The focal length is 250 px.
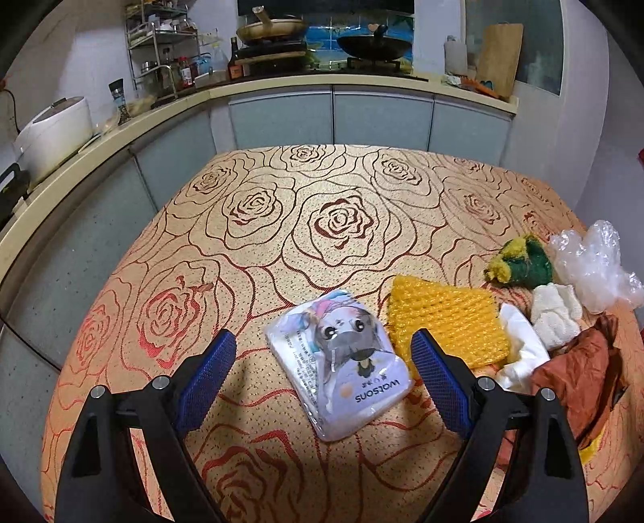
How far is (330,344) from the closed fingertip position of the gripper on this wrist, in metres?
0.021

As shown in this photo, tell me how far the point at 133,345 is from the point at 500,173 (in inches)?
21.28

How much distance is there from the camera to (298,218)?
0.780ft

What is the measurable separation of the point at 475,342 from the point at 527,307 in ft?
0.283

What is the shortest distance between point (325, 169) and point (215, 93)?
702 millimetres

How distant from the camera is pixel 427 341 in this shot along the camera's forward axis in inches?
3.85

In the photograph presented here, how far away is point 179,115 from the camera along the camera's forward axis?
52.9cm

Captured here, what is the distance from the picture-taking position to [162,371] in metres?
0.133

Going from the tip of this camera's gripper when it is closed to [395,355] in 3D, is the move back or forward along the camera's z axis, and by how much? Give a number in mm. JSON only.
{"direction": "back", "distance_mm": 18}

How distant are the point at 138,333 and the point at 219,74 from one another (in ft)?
3.973

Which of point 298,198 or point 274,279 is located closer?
point 274,279

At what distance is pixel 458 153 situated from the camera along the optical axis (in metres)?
0.816

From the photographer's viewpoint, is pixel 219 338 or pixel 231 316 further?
pixel 231 316

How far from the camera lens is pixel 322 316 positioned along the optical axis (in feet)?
0.413

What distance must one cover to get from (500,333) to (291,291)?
0.489 feet

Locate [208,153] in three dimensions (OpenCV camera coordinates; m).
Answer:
(-0.405, -0.410, 0.758)

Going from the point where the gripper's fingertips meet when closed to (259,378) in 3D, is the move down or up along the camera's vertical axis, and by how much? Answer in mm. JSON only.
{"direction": "down", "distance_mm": 31}

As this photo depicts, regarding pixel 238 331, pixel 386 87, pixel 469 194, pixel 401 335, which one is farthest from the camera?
pixel 386 87

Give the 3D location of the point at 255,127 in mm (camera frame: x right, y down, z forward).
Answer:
(-239, -506, 773)

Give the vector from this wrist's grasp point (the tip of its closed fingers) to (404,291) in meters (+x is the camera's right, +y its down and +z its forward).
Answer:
(0.050, -0.021, 0.013)

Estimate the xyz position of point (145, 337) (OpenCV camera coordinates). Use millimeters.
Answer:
(-136, 54, 150)

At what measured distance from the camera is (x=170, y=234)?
0.235 metres

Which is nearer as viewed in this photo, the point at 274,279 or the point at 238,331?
the point at 238,331

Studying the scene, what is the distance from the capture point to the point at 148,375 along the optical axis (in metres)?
0.130

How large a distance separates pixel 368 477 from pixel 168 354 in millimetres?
148

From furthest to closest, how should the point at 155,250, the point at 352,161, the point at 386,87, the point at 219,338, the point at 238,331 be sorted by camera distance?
the point at 386,87 > the point at 352,161 > the point at 155,250 > the point at 238,331 > the point at 219,338

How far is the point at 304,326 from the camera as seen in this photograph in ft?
0.417
